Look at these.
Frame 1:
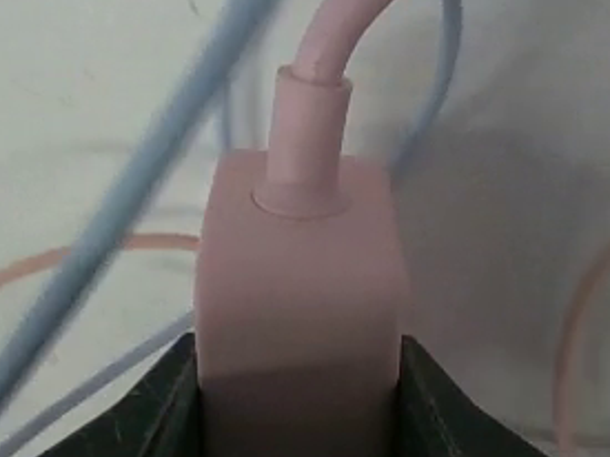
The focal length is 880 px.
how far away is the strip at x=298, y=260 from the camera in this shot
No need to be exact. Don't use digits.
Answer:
eleven centimetres
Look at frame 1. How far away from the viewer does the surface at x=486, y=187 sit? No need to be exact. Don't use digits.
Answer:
sixteen centimetres
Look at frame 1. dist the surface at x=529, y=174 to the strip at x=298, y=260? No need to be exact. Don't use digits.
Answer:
six centimetres
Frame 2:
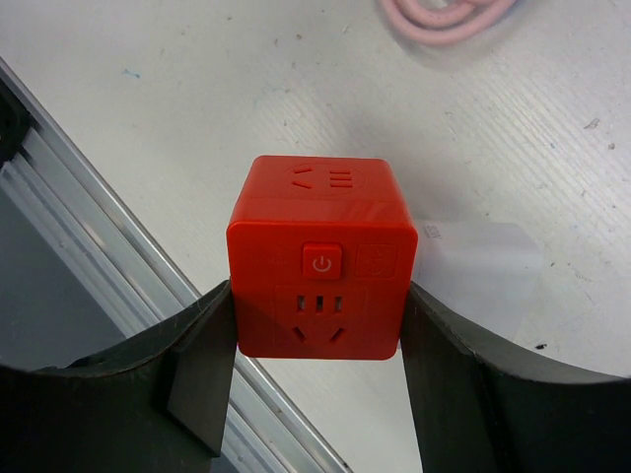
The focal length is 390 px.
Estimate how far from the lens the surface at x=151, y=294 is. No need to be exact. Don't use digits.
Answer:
thirty-two centimetres
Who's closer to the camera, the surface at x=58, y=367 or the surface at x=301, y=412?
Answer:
the surface at x=301, y=412
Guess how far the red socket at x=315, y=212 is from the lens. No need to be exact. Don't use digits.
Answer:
twelve centimetres
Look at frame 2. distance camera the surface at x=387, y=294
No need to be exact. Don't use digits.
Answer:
thirteen centimetres
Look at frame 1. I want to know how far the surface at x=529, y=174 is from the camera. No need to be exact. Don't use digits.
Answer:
sixteen centimetres
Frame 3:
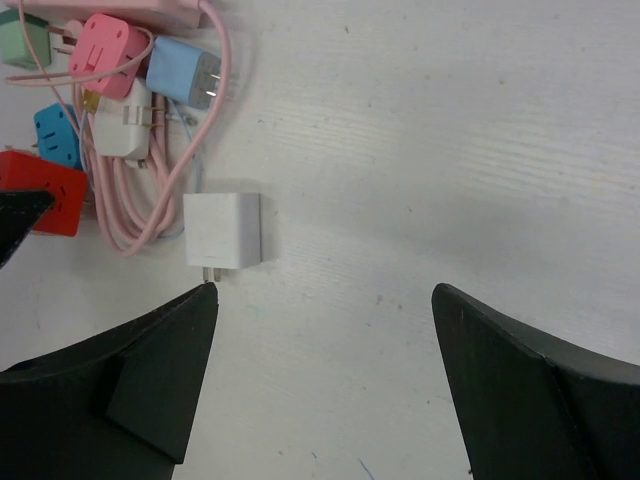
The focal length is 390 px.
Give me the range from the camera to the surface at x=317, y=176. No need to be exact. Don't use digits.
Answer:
twenty-eight centimetres
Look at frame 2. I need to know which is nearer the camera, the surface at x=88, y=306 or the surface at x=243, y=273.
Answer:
the surface at x=243, y=273
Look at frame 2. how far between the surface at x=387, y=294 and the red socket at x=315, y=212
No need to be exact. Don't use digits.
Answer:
four centimetres
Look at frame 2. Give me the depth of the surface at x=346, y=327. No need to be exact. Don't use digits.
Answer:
fourteen centimetres
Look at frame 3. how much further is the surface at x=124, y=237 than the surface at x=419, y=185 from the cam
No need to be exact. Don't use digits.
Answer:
nine centimetres
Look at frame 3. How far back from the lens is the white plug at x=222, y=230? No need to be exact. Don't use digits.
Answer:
twenty-eight centimetres
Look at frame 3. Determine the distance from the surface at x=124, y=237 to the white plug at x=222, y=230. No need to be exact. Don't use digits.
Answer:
twelve centimetres
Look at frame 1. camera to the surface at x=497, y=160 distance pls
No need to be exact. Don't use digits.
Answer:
sixteen centimetres
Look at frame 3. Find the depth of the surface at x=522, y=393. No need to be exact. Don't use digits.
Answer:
eight centimetres
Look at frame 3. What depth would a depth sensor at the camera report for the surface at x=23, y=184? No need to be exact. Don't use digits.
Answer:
thirty-one centimetres
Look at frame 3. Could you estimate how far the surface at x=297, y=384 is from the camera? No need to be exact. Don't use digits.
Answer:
thirty-one centimetres
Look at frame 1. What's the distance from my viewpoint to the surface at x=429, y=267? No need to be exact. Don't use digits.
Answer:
seventeen centimetres
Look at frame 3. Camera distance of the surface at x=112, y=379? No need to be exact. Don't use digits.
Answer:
eight centimetres
